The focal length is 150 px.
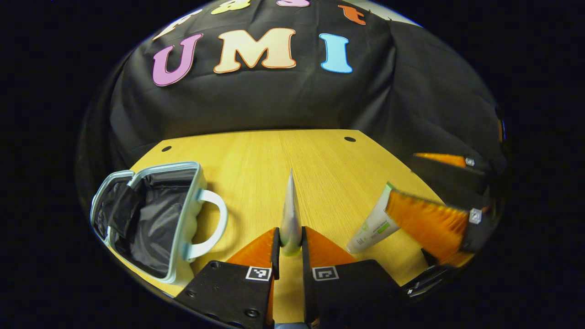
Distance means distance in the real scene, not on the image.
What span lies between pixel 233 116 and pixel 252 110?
0.097 meters

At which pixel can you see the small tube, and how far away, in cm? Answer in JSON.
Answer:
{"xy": [290, 214], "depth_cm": 10.2}

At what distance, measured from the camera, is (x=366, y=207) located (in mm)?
286

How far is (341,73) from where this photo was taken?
20.73 inches

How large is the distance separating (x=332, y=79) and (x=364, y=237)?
696 millimetres

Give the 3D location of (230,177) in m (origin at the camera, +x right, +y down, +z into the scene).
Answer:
(-0.163, 0.029, 0.360)

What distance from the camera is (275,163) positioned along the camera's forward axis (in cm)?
42.6

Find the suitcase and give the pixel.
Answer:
[151, 219]

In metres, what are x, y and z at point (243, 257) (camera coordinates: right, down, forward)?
(-0.034, 0.071, 0.080)

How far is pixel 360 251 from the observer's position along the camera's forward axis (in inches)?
7.23

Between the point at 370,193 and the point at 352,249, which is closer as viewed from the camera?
the point at 352,249

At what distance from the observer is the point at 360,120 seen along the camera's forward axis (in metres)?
0.713

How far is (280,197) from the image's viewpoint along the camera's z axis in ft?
1.018

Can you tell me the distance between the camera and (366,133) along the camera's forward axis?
0.758 meters

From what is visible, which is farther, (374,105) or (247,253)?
(374,105)

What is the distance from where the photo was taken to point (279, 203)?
29.5 centimetres

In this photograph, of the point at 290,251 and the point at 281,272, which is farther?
the point at 281,272

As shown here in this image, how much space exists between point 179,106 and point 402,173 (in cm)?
99.0

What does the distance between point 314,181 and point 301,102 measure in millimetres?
447
